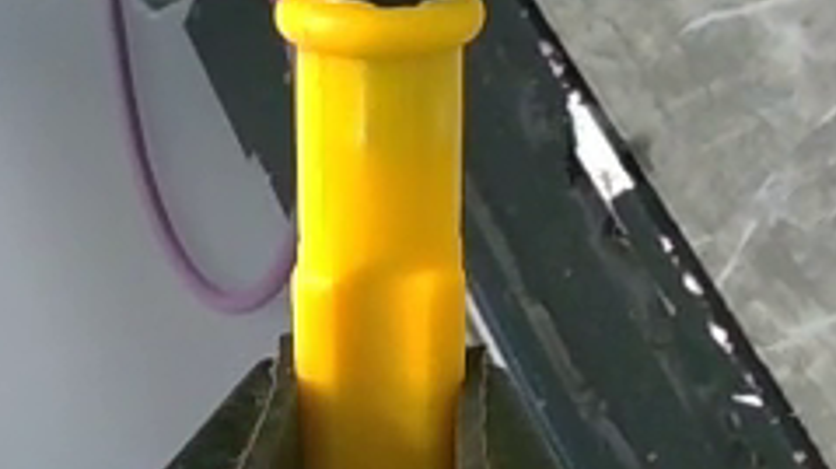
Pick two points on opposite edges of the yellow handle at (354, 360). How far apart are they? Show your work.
Actual span ≈ 1.6 cm
Edge pixels: (295, 360), (463, 360)
Apparent span = 463 − 295 = 168 px
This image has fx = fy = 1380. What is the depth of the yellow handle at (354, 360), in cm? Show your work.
Depth = focal length × actual span ÷ apparent span = 1380 × 1.6 ÷ 168 = 13.1 cm
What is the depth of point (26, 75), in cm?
60.6
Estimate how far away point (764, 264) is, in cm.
29.4
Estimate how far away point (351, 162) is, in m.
0.124
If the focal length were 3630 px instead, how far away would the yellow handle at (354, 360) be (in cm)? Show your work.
Depth = focal length × actual span ÷ apparent span = 3630 × 1.6 ÷ 168 = 34.6 cm
